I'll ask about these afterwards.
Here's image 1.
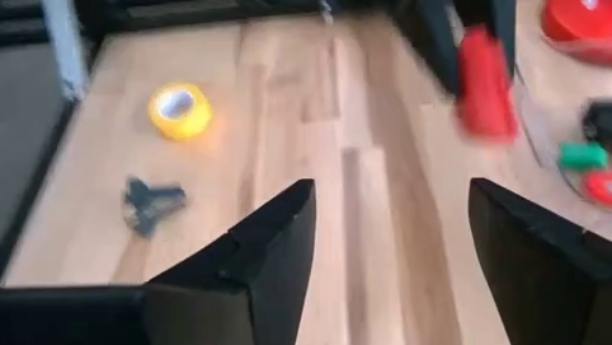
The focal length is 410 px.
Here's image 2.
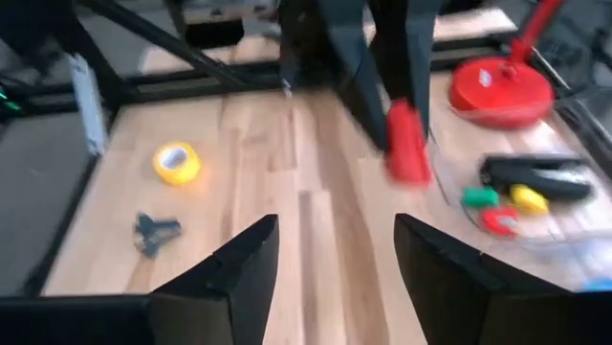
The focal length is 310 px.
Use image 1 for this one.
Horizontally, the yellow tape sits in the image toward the left.
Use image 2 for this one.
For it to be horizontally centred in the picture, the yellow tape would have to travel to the right.
